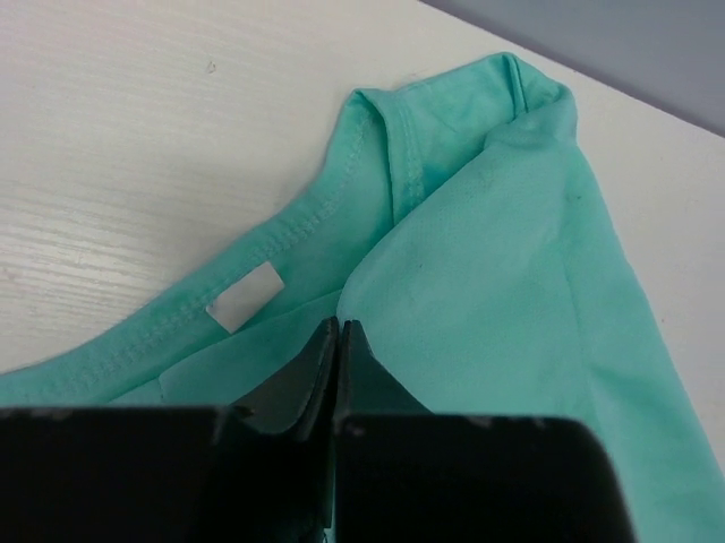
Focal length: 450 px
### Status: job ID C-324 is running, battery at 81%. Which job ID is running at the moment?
The job ID that is running is C-324.

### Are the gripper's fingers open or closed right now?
Closed, tips nearly touching

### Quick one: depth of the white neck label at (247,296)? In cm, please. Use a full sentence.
The white neck label at (247,296) is at a depth of 16.1 cm.

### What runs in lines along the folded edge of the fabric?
Stitching

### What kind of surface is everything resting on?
It is resting on a pale, flat surface with a faint wood-like grain.

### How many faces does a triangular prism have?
Five faces

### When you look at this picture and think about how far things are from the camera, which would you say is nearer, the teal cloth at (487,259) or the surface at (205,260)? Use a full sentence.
In the comparison between the teal cloth at (487,259) and the surface at (205,260), the closer to the camera is the surface at (205,260).

